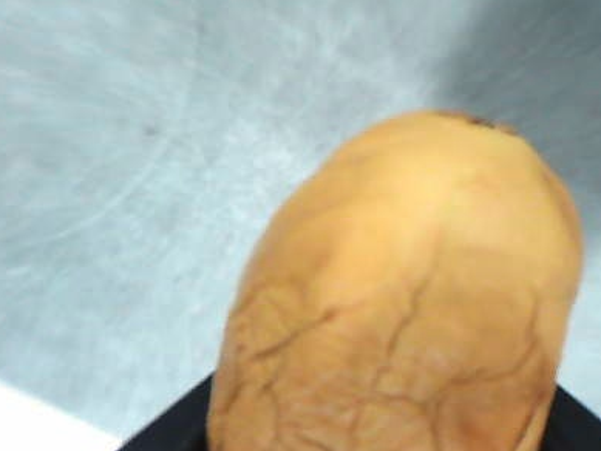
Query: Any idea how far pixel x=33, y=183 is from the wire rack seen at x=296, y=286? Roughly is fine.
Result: I can't spot any wire rack.
Query: I want to know how far the grey table seen at x=91, y=79 is from the camera. Roughly is fine.
Result: The photo places the grey table seen at x=91, y=79 at a depth of 19 centimetres.
Query: The potato seen at x=399, y=359 or pixel x=187, y=47: which one is farther away from the camera?
Result: Between the potato seen at x=399, y=359 and pixel x=187, y=47, the more distant from the lens is pixel x=187, y=47.
